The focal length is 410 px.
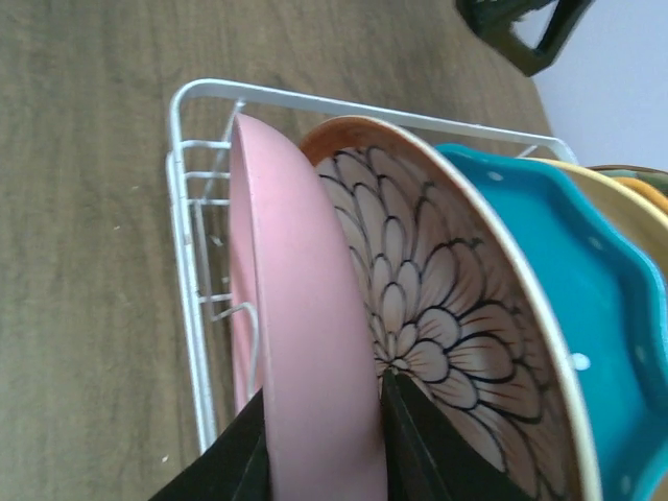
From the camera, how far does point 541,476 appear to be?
0.091 metres

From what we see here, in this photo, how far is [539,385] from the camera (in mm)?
88

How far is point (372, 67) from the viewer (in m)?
0.415

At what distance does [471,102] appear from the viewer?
1.598ft

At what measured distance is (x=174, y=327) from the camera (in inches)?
9.75

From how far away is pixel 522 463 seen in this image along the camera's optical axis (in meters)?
0.095

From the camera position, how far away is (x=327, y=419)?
67mm

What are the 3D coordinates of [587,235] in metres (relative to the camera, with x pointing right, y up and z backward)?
(0.100, 0.006, -0.158)

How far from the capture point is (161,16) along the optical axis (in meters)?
0.309

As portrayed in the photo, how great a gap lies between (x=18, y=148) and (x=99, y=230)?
64 millimetres

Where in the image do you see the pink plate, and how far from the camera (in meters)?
(303, 313), 0.070 meters

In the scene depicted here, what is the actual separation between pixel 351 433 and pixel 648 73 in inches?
24.82

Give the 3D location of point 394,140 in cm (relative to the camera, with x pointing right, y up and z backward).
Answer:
(1.8, 3.2, -11.9)

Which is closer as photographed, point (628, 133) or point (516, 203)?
point (516, 203)

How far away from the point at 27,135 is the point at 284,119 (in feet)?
0.582

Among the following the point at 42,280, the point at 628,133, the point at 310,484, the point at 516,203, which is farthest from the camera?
the point at 628,133

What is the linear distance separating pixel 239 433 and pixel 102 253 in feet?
0.709

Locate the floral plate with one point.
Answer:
(418, 303)

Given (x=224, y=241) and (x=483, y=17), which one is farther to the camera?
(x=224, y=241)
